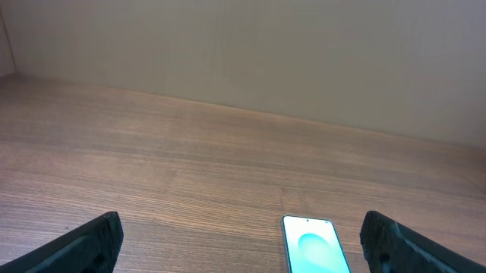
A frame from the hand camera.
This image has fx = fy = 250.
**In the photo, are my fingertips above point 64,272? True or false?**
True

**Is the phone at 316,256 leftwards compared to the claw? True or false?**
False

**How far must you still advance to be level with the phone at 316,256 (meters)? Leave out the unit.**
0.120

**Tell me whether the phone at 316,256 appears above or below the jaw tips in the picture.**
Below

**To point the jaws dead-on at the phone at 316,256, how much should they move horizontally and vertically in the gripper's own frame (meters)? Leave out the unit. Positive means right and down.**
[0.083, 0.173]

